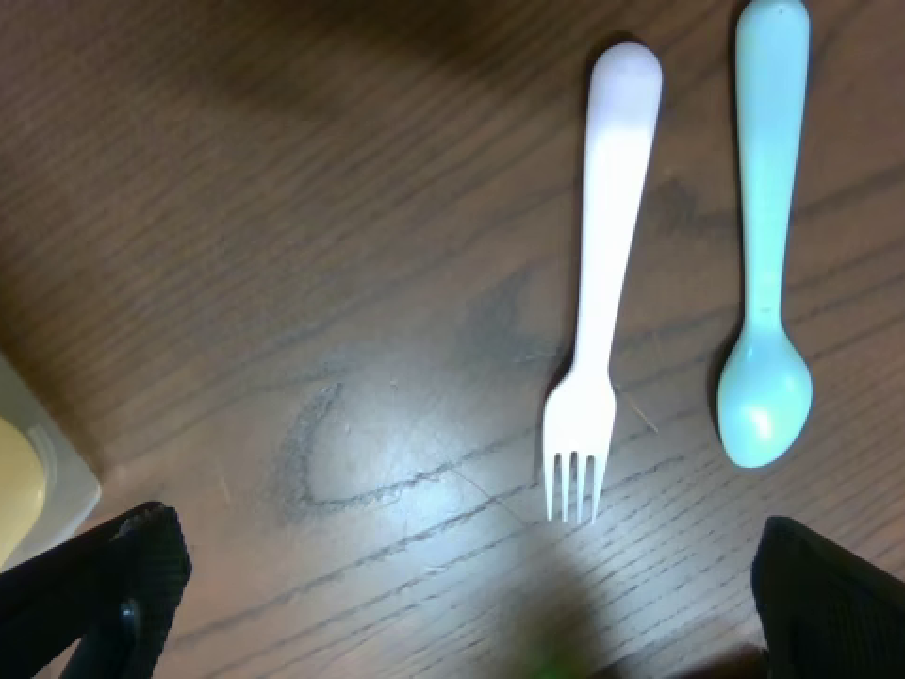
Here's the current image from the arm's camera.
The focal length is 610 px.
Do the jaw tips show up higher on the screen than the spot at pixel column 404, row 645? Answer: yes
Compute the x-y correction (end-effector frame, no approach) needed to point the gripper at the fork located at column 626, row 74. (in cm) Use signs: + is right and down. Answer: [+5.0, -6.7]
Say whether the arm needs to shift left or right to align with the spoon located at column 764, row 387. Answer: right
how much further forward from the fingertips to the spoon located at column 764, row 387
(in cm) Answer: 11.4
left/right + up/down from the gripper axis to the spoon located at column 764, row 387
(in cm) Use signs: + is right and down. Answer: [+10.5, +3.3]
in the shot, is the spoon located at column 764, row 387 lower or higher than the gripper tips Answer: higher
